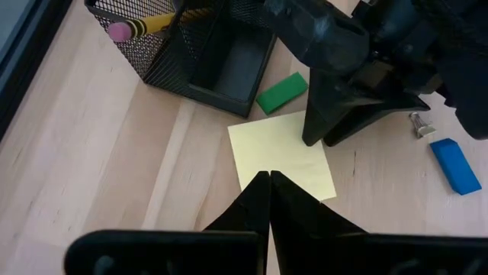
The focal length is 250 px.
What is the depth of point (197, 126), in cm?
23.0
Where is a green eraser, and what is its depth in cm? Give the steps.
Position in the image: (281, 92)
Endpoints: (260, 106), (304, 79)
Size in the image = sqrt((304 - 260)^2 + (106 - 79)^2) = 52 px
Real size ≈ 5.1 cm
Depth = focal length * real size / size in the image = 250 * 5.1 / 52 = 24.5 cm
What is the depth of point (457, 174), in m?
0.216
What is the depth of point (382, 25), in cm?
14.5
